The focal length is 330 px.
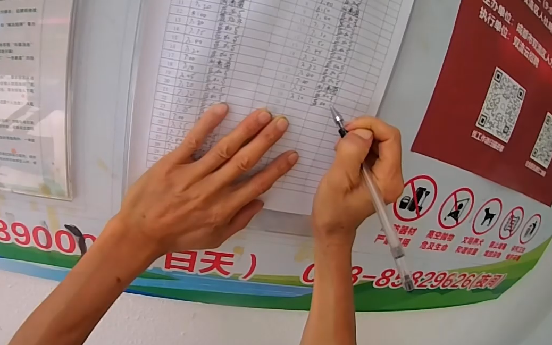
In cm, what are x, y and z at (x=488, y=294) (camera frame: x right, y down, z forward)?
(45.2, 22.9, 53.4)

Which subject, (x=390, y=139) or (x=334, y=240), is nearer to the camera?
(x=390, y=139)

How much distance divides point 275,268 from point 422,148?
21.7 cm

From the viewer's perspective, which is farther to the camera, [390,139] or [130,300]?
[130,300]

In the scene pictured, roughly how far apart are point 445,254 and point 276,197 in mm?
297

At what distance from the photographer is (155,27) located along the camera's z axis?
21.7 cm

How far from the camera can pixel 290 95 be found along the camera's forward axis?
0.268m

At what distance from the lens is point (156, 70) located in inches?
9.20

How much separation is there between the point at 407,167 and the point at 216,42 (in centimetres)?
23.7

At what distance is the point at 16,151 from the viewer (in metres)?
0.232

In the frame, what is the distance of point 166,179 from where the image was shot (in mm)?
256

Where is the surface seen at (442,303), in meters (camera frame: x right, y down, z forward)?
(0.313, 0.222, 0.501)

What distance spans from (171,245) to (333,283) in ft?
0.519

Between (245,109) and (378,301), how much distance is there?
0.357m

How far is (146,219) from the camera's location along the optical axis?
0.265m

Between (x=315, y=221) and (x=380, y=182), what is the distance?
0.226ft

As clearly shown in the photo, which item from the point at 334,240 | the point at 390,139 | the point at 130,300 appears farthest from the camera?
the point at 130,300

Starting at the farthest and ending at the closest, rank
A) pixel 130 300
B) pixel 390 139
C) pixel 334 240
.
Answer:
pixel 130 300 > pixel 334 240 > pixel 390 139

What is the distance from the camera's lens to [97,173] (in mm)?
271

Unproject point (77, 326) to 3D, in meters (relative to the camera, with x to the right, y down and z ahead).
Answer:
(-0.153, 0.121, 0.201)

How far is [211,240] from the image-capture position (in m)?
0.286

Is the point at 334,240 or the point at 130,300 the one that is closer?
the point at 334,240

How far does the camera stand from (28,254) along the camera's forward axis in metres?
0.295
